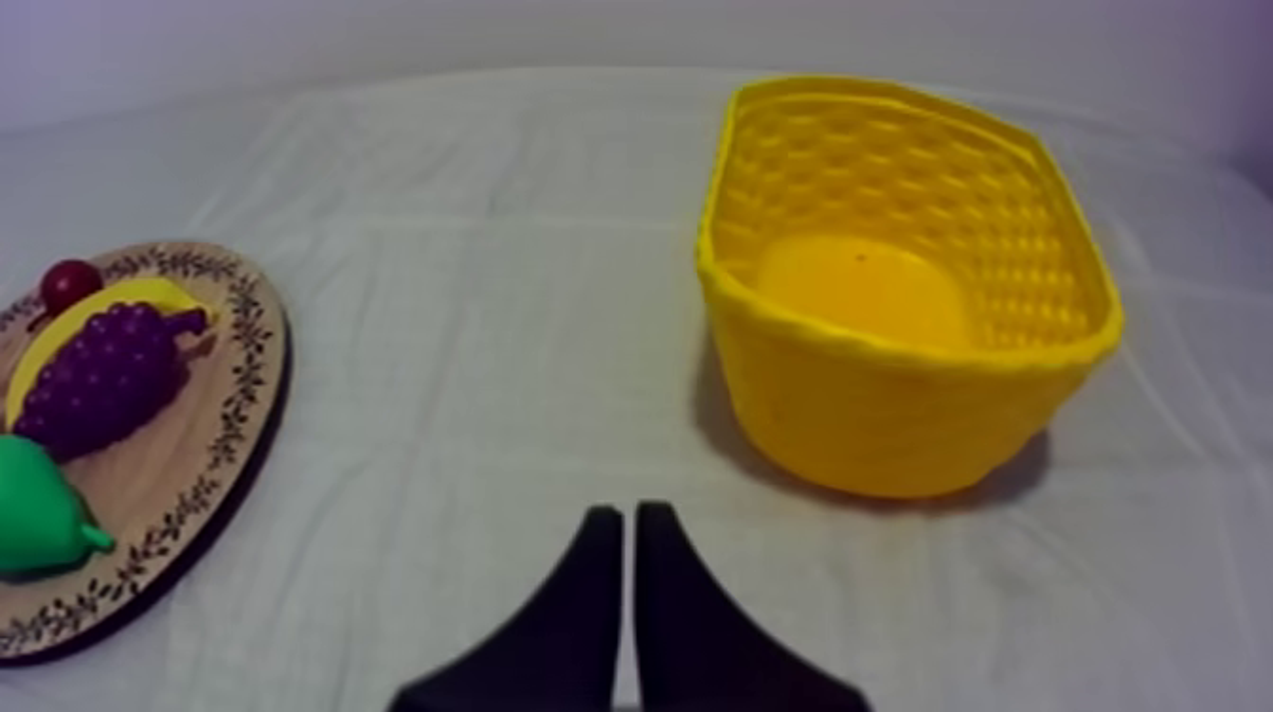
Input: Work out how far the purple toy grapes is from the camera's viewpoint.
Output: Roughly 29.6 centimetres
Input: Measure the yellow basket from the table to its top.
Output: Roughly 10.5 centimetres
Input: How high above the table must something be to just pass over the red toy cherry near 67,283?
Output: Roughly 4.0 centimetres
